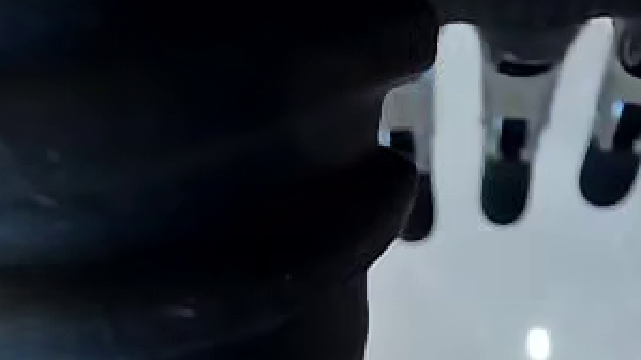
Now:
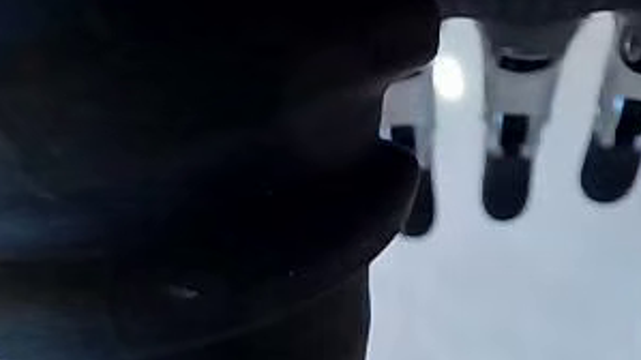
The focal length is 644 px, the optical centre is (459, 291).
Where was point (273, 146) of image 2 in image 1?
on the gripper
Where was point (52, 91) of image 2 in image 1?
on the gripper
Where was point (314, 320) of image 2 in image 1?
on the gripper
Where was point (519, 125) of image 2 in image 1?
on the gripper
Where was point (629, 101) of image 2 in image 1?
on the gripper
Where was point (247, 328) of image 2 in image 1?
on the gripper
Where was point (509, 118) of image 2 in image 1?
on the gripper
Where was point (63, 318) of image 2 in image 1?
on the gripper
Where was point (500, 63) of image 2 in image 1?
on the gripper
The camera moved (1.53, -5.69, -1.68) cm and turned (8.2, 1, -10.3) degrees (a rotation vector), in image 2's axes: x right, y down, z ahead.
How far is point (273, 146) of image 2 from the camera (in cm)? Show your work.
Match in image 1: it moves with the camera, so can't triangulate
Estimated depth ≈ 5.5 cm
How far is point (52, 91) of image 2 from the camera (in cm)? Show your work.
Match in image 1: it moves with the camera, so can't triangulate
Estimated depth ≈ 4.5 cm
